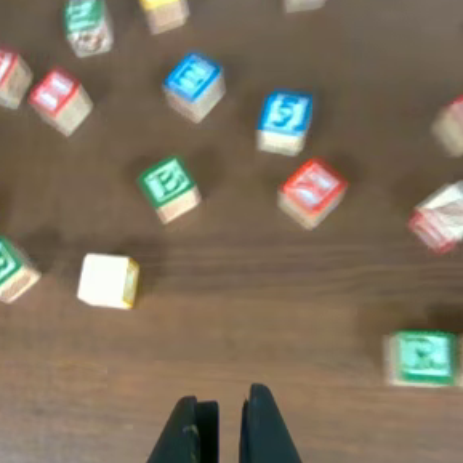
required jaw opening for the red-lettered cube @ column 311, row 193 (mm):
42
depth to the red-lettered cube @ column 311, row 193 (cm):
34.6
